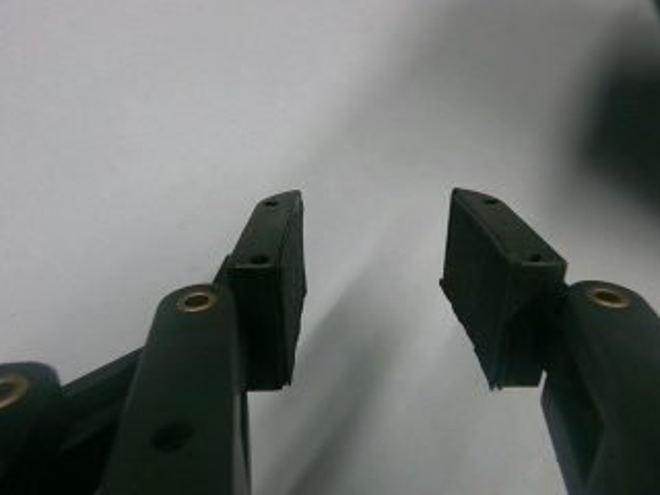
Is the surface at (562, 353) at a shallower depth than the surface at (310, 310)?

yes

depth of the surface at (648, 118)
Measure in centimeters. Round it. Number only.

19

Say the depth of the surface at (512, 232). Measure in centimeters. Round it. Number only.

9

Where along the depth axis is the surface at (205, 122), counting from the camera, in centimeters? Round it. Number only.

16

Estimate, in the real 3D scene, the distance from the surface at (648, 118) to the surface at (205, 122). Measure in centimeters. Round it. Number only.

19

